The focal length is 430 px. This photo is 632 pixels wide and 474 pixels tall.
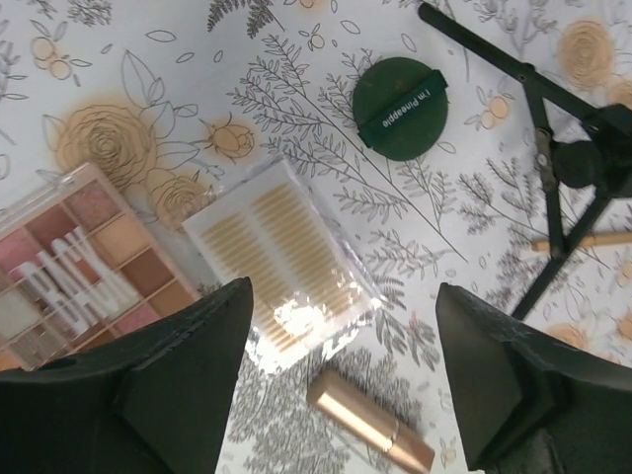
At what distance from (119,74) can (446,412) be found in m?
0.248

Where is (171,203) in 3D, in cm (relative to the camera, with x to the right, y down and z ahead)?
(-6.9, -1.6, 20.9)

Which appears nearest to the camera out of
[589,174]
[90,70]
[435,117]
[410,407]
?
[589,174]

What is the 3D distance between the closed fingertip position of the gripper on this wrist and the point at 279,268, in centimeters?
7.5

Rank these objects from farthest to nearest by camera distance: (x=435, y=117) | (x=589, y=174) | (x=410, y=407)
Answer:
(x=410, y=407) → (x=435, y=117) → (x=589, y=174)

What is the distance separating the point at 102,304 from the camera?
0.655 feet

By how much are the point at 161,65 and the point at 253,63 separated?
4.2cm

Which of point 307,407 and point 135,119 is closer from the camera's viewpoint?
point 135,119

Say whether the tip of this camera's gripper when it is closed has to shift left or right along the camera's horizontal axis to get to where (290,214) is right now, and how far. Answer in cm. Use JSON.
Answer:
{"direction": "left", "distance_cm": 2.1}

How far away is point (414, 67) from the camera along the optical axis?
0.710ft

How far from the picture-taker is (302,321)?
22.4 centimetres

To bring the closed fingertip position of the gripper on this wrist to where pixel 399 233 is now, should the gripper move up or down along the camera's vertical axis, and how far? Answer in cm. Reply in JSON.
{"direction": "up", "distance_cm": 2.2}

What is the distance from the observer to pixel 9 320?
0.195 m

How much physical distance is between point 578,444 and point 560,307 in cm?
22.6

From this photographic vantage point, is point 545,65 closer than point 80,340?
No

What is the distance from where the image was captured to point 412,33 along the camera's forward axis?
0.722 ft

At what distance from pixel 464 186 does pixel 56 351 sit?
219mm

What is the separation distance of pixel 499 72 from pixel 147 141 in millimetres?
189

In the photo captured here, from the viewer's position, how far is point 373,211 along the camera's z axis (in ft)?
0.742

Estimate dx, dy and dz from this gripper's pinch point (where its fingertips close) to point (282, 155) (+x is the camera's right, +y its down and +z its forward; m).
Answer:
(-0.025, -0.061, 0.067)

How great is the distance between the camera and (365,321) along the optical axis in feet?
0.759

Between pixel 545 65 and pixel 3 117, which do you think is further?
pixel 545 65

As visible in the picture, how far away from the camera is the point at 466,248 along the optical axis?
0.237 metres

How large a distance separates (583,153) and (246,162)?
6.08 inches

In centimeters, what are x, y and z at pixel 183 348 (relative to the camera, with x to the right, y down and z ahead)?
(-2.8, 2.4, 9.4)

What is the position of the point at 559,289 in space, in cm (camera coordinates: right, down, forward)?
(15.1, 3.3, 25.0)

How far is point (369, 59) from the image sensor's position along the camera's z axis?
21.8 cm
